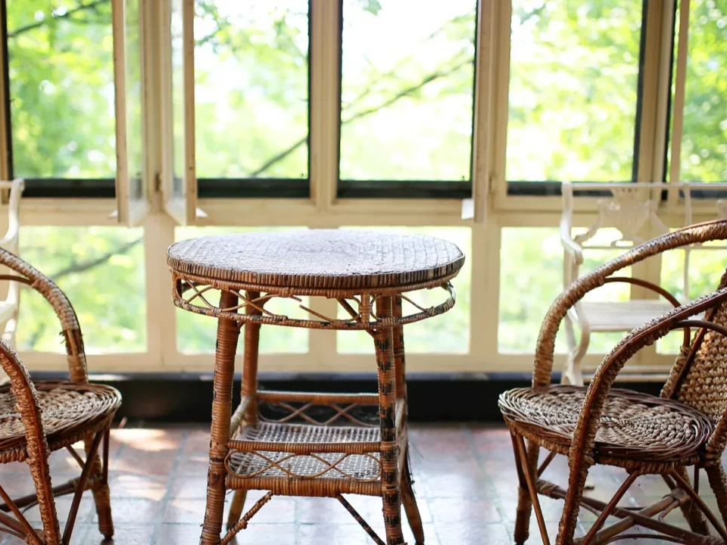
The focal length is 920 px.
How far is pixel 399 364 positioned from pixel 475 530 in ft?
1.88

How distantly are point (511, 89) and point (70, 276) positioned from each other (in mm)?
1930

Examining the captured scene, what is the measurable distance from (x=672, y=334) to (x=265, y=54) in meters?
2.02

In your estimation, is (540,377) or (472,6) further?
(472,6)

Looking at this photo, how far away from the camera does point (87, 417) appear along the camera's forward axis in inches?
86.4

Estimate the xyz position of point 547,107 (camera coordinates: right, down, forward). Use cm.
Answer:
(72, -64, 364)

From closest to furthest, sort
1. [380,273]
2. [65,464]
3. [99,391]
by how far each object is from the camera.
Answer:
1. [380,273]
2. [99,391]
3. [65,464]

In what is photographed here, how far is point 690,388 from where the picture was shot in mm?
2445

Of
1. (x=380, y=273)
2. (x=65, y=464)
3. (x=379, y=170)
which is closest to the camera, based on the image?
(x=380, y=273)

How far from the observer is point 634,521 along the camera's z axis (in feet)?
7.48

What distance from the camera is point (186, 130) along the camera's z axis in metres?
3.00

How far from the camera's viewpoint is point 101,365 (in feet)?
12.0

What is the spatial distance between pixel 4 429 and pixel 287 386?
1.54 metres

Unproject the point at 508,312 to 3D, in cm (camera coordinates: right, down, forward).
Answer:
(60, 17, 383)

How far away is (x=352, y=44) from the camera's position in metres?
3.59

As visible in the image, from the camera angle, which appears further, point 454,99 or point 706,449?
point 454,99

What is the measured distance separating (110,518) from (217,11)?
1.94 m

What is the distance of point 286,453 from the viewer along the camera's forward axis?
2404 mm

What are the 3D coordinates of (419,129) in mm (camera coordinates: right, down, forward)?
(219, -564, 3659)

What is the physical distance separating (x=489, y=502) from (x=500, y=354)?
0.95m

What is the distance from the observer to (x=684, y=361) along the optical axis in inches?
97.8

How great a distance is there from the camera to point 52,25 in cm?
345

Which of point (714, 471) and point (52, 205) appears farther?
point (52, 205)
